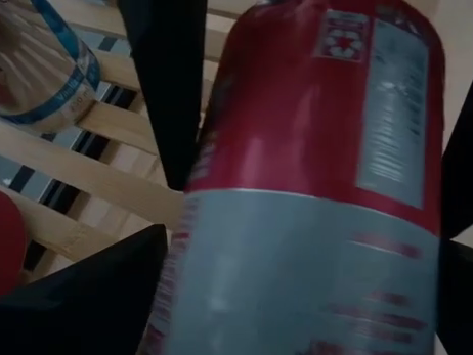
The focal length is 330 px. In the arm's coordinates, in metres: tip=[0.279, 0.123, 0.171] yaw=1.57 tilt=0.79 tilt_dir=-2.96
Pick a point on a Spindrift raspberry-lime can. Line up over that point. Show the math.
Spindrift raspberry-lime can: at (296, 290)
Going straight down, the gripper lands at: (293, 245)
Gap right in the image ≈ 0.004 m
Gap up in the image ≈ -0.020 m
Image right, in the arm's axes = (cos(yaw), sin(yaw)) = (cos(1.57), sin(1.57)) = (0.001, 1.000)
Image up, in the arm's axes = (-sin(yaw), cos(yaw)) = (-1.000, 0.001)
Move = gap right * image right + gap up * image up = 0.004 * (0.001, 1.000) + (-0.020) * (-1.000, 0.001) = (0.020, 0.004) m
Target = tip + move = (0.279, 0.123) + (0.020, 0.004) = (0.299, 0.127) m
Length of the move = sqrt(0.020^2 + 0.004^2) = 0.02040 m
Lined up before the move (within 0.02 m)? 0.02040 >= 0.02, so no
